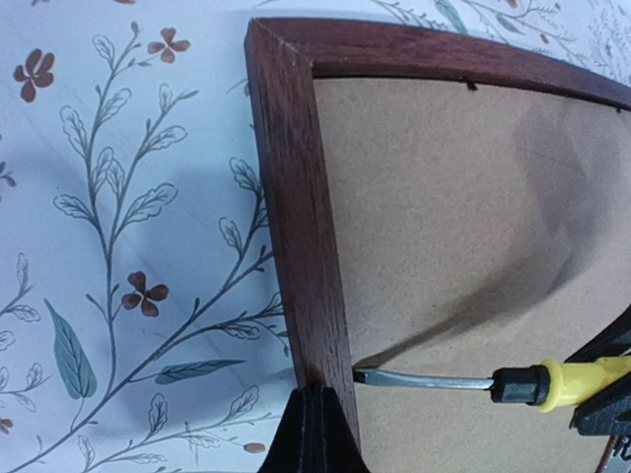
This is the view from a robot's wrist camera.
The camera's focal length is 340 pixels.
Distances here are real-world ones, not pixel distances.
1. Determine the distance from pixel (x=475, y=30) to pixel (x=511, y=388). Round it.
14 centimeters
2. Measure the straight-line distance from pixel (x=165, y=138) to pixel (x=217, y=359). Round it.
7 centimeters
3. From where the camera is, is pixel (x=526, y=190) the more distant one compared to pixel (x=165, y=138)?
Yes
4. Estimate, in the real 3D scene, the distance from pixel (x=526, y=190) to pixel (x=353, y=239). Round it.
8 centimeters
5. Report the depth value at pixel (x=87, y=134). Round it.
8 centimeters
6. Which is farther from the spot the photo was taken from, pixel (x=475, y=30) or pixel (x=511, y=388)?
Pixel (x=475, y=30)
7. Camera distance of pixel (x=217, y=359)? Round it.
10 centimeters
